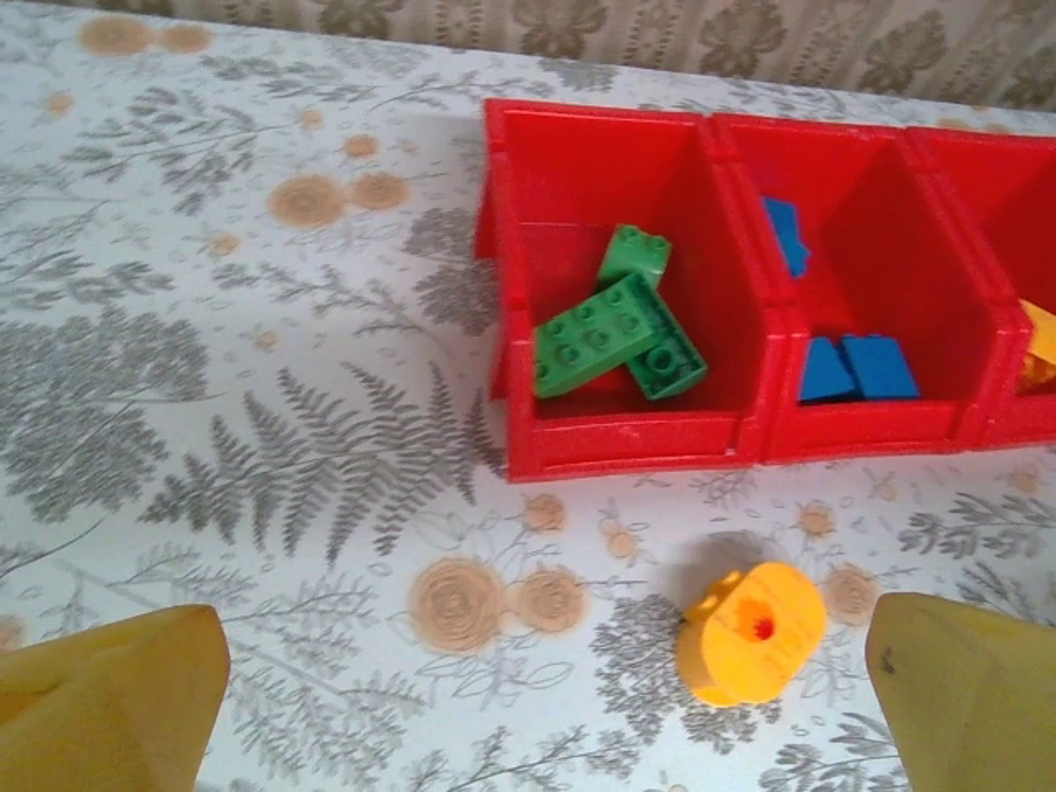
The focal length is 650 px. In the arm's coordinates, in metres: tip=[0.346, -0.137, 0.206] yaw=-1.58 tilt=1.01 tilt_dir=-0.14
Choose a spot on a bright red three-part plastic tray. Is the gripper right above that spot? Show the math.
Bright red three-part plastic tray: pixel (929, 230)
Going straight down, the gripper lands at: (453, 727)
Gap right in the image ≈ 0.231 m
Gap up in the image ≈ 0.228 m
Image right, in the arm's axes = (cos(yaw), sin(yaw)) = (cos(-1.58), sin(-1.58)) = (-0.009, -1.000)
Image up, in the arm's axes = (-sin(yaw), cos(yaw)) = (1.000, -0.009)
Move = gap right × image right + gap up × image up = 0.231 × (-0.009, -1.000) + 0.228 × (1.000, -0.009) = (0.226, -0.233) m
New position = tip + move = (0.346, -0.137) + (0.226, -0.233) = (0.572, -0.370) m
Distance to move = √(0.226² + (-0.233)²) = 0.325 m
Lined up (within 0.02 m)? 0.325 ≥ 0.02, so no
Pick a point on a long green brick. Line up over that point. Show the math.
Long green brick: pixel (596, 337)
Going straight down, the gripper lands at: (453, 727)
Gap right in the image ≈ 0.055 m
Gap up in the image ≈ 0.165 m
Image right, in the arm's axes = (cos(yaw), sin(yaw)) = (cos(-1.58), sin(-1.58)) = (-0.009, -1.000)
Image up, in the arm's axes = (-sin(yaw), cos(yaw)) = (1.000, -0.009)
Move = gap right × image right + gap up × image up = 0.055 × (-0.009, -1.000) + 0.165 × (1.000, -0.009) = (0.165, -0.056) m
New position = tip + move = (0.346, -0.137) + (0.165, -0.056) = (0.511, -0.193) m
Distance to move = √(0.165² + (-0.056)²) = 0.174 m
Lined up before moving (within 0.02 m)? 0.174 ≥ 0.02, so no
